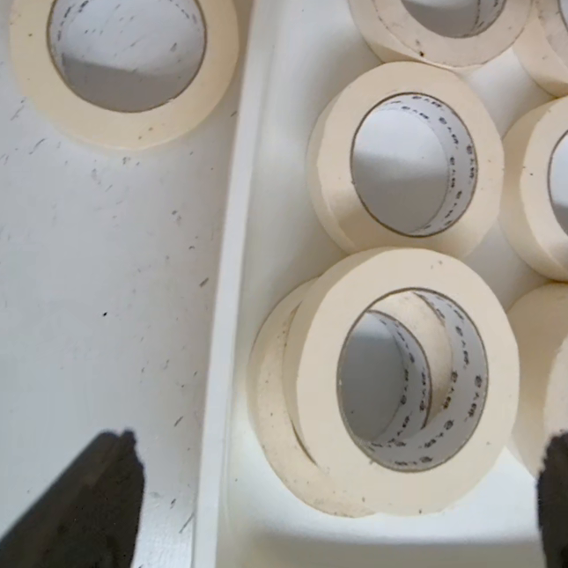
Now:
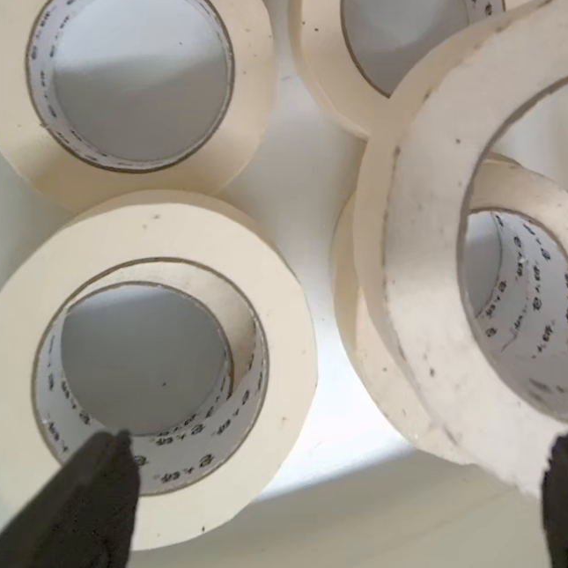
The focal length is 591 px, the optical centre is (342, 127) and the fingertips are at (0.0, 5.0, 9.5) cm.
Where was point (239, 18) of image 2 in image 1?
[485, 152]
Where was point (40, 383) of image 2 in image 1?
[339, 365]
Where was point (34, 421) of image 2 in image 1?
[334, 385]
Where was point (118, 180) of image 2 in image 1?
[391, 235]
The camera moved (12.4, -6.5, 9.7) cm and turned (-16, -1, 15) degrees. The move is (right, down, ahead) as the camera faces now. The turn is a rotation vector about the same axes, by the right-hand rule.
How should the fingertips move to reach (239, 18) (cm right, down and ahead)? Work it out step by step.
In image 1: (485, 152)
Lens distortion: small
Corrected for the turn = (485, 152) rotated by (16, 1, -15) degrees = (481, -56)
Disparity in x = 481 - 239 = 242 px
Pixels from centre = 481 - 342 = 139 px
Depth = (focal length · move right - pixels from centre · move ahead) / disparity = (591 · 12.4 - 139 · 9.7) / 242 = (7328.4 - 1348.3) / 242 = 5980.1 / 242 = 24.7 cm
Right of the camera ≈ -4.3 cm
Down from the camera ≈ -4.2 cm
From the fingertips = (right, down, depth) - fingertips = (-4.3, -4.2, 24.7) - (0.0, 5.0, 9.5) = (-4.3, -9.2, 15.2) cm
Would closing now pinch that exact spot? no
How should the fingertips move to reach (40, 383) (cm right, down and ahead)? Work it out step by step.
In image 1: (339, 365)
Lens distortion: small
Corrected for the turn = (339, 365) rotated by (16, 1, -15) degrees = (386, 182)
Disparity in x = 386 - 40 = 346 px
Pixels from centre = 386 - 342 = 44 px
Depth = (focal length · move right - pixels from centre · move ahead) / disparity = (591 · 12.4 - 44 · 9.7) / 346 = (7328.4 - 426.8) / 346 = 6901.6 / 346 = 19.9 cm
Right of the camera ≈ -10.2 cm
Down from the camera ≈ 8.1 cm
From the fingertips = (right, down, depth) - fingertips = (-10.2, 8.1, 19.9) - (0.0, 5.0, 9.5) = (-10.2, 3.1, 10.4) cm
Would closing now pinch that exact spot? no
